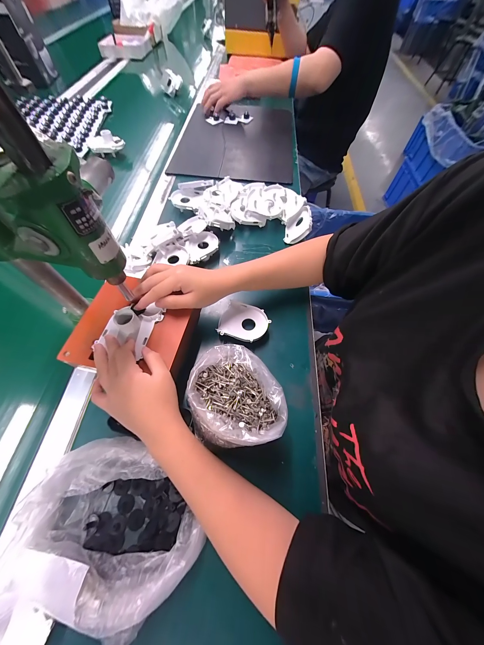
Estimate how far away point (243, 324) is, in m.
0.373
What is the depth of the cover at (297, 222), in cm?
49.9
